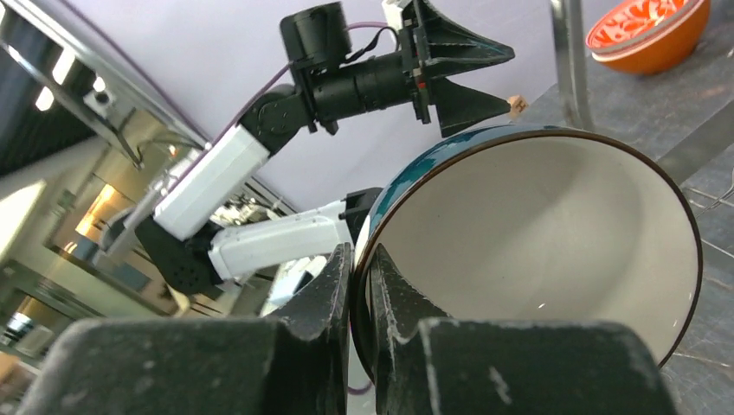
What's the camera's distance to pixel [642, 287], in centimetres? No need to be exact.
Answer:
13 cm
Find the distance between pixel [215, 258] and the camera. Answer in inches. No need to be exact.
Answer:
20 in
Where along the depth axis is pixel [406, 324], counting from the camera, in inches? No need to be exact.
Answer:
3 in
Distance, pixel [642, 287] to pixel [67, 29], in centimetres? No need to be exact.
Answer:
91 cm
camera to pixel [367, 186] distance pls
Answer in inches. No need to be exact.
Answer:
33 in
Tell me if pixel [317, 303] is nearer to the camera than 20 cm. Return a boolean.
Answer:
True
